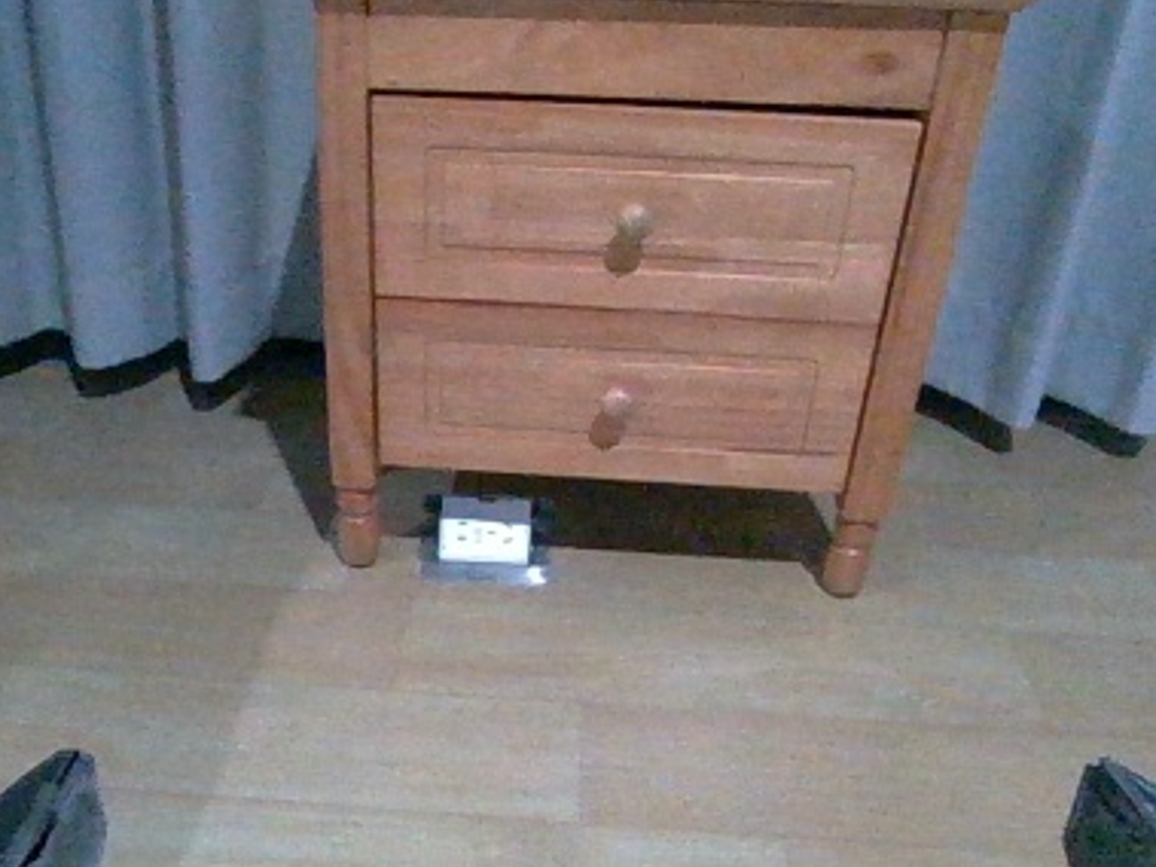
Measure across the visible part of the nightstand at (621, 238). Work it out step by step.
Actual size ≈ 42.9 cm
Edges: (323, 220), (947, 259)
Apparent size = √((947 − 323)² + (259 − 220)²) = 625 px
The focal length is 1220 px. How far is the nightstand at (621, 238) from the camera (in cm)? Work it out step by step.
Depth = focal length × actual size / apparent size = 1220 × 42.9 / 625 = 83.7 cm
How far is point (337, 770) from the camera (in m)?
0.846
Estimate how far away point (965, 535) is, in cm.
111.9
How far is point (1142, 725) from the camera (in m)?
0.905
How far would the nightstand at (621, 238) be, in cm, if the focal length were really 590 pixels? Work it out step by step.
Depth = focal length × actual size / apparent size = 590 × 42.9 / 625 = 40.5 cm
